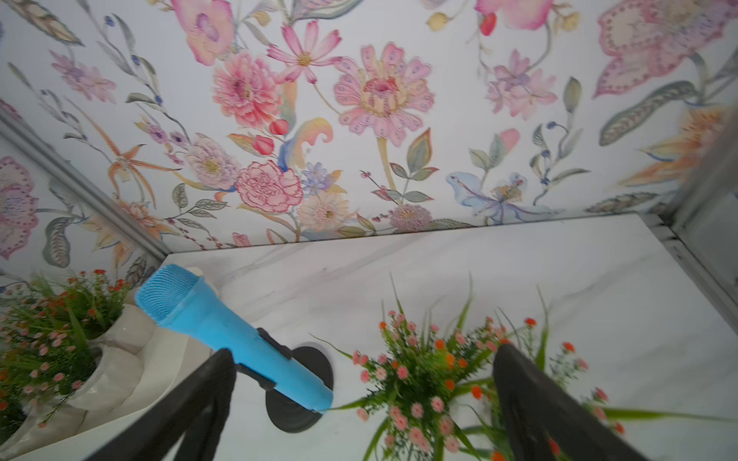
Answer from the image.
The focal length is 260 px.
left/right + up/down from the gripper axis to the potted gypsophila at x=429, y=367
right 0.066 m, down 0.144 m
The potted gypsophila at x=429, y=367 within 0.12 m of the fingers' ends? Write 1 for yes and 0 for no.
0
